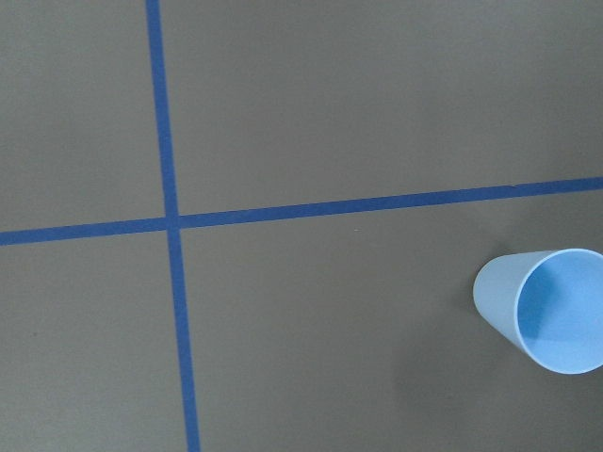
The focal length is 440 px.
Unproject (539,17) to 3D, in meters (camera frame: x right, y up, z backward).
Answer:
(0.188, 0.167, -0.345)

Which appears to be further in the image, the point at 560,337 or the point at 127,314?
the point at 127,314

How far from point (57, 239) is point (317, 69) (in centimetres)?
23.8

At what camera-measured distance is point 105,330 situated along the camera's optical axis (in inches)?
13.31

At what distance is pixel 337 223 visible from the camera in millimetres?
344

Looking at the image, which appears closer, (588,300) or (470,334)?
(588,300)

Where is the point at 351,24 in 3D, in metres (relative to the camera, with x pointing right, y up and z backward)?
(0.039, 0.157, -0.337)

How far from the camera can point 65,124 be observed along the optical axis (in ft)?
1.078

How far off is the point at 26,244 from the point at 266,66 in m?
0.227

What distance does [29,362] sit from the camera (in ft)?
1.103

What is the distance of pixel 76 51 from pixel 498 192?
34.3cm

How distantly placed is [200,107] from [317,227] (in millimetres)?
128

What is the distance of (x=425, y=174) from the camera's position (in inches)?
13.62

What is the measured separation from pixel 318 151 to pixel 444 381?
212 mm

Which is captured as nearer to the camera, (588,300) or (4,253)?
(588,300)

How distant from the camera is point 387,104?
13.44 inches

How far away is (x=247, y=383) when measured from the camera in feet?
1.136

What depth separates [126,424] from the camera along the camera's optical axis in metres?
0.343

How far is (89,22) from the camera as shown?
326 mm

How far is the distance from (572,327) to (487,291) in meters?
0.062

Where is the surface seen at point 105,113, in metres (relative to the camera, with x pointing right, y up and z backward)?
(-0.148, 0.086, -0.330)
